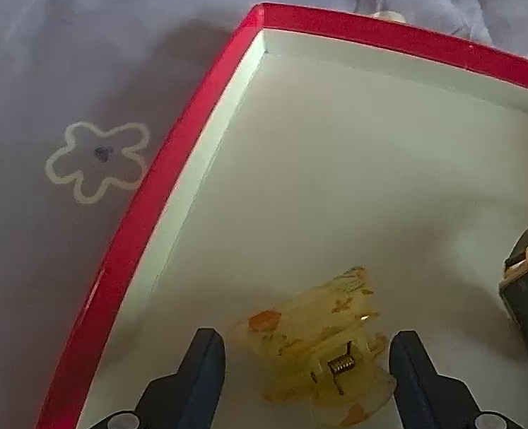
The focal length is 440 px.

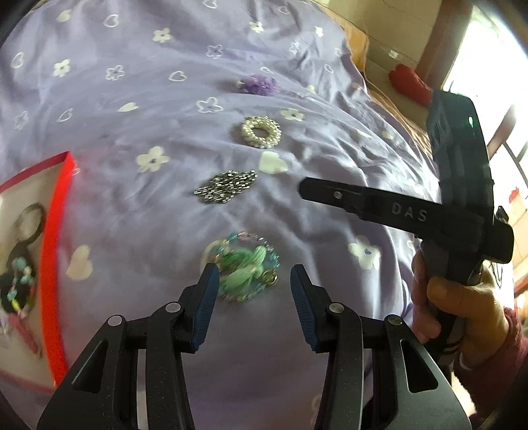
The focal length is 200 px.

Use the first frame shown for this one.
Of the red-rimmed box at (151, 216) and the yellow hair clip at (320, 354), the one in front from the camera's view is the yellow hair clip.
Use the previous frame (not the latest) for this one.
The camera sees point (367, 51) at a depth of 18.4 centimeters.
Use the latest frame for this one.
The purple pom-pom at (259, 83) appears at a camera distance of 33.2 centimeters.
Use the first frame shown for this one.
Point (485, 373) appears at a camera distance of 11.8 centimeters.
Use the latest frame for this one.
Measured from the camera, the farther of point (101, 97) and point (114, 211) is point (101, 97).
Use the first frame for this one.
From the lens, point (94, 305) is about 11.1 centimeters away.
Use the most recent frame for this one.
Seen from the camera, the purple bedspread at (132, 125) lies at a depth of 23.8 centimeters.
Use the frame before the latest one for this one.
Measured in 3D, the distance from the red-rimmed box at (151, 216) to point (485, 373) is 11.6 centimeters.
